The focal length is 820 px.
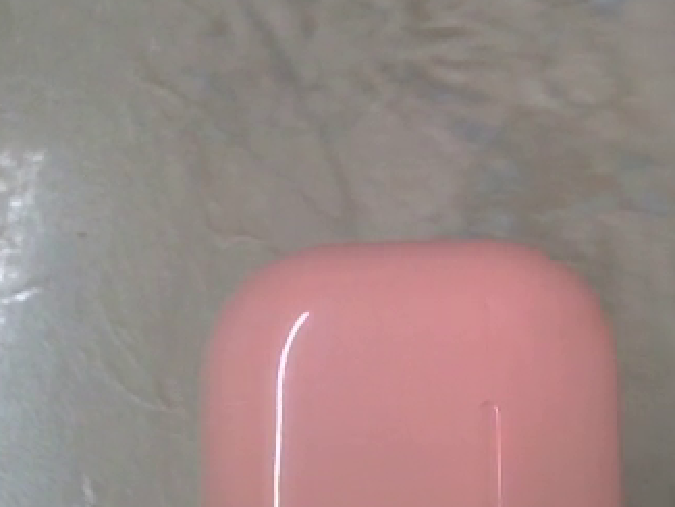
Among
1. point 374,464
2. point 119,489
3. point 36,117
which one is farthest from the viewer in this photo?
point 36,117

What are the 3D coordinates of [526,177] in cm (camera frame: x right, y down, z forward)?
(4.2, -1.7, 17.7)

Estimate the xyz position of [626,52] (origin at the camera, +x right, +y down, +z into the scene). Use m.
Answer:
(0.067, -0.047, 0.186)

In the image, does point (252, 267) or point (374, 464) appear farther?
point (252, 267)

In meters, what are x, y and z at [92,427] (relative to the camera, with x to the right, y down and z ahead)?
(-0.047, 0.034, 0.161)

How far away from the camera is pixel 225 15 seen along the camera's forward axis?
18.6 cm

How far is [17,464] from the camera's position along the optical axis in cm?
15.9

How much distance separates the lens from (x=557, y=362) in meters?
0.080

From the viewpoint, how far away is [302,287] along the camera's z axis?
0.084 m

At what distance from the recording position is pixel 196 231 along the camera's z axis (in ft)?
0.565

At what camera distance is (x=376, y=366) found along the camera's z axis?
0.260ft

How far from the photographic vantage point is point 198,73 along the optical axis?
182 mm

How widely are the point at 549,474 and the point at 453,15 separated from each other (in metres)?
0.134

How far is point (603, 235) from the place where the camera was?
6.85 inches

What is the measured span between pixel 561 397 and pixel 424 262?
0.019 m

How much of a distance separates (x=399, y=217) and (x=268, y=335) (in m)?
0.096

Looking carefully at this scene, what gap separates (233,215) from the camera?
173 millimetres

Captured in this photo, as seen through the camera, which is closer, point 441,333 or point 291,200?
point 441,333

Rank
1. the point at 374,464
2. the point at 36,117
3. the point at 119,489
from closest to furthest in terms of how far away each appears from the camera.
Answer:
the point at 374,464 < the point at 119,489 < the point at 36,117

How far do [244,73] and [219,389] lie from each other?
0.367 feet

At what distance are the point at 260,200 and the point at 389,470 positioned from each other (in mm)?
104

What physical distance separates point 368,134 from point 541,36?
4.7 cm
